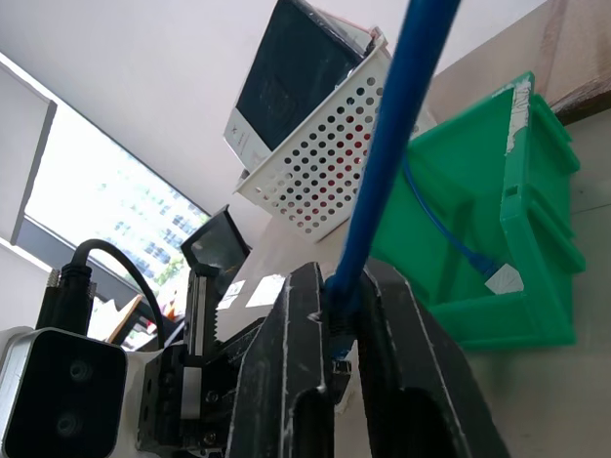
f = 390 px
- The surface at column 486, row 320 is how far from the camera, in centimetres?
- 21.6 centimetres
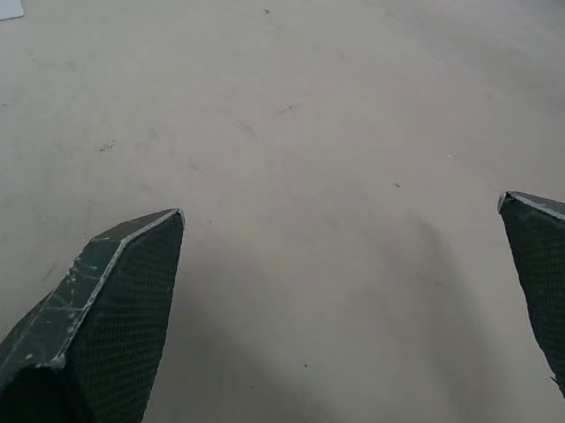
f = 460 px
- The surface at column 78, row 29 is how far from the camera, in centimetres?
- 15.2 centimetres
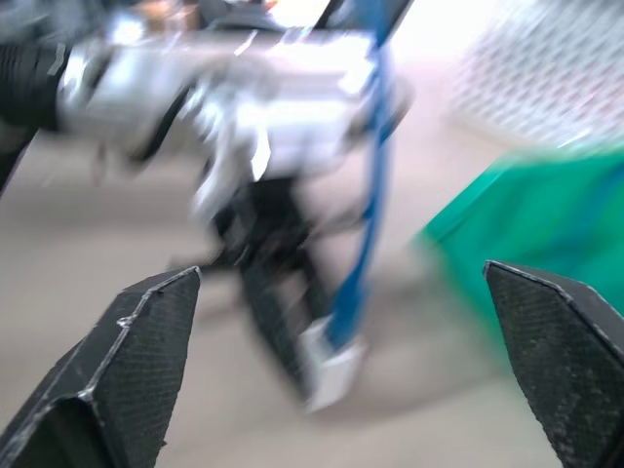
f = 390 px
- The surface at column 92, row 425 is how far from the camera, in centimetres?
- 5.7 centimetres
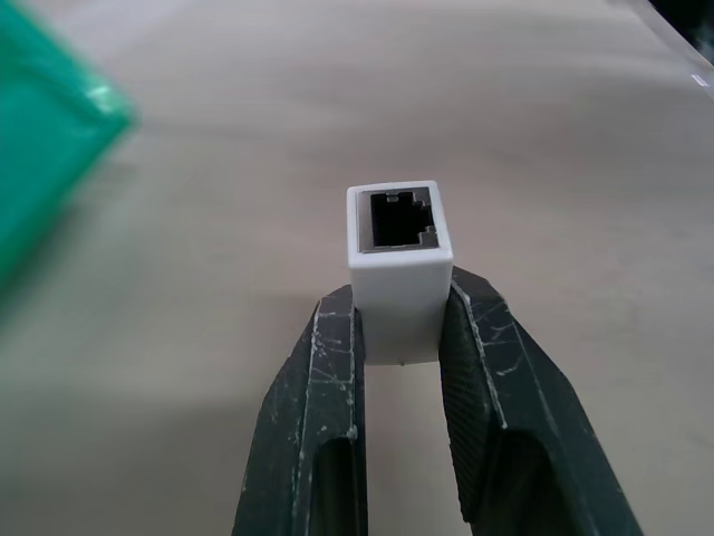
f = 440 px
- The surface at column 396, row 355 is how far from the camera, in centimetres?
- 9.0 centimetres
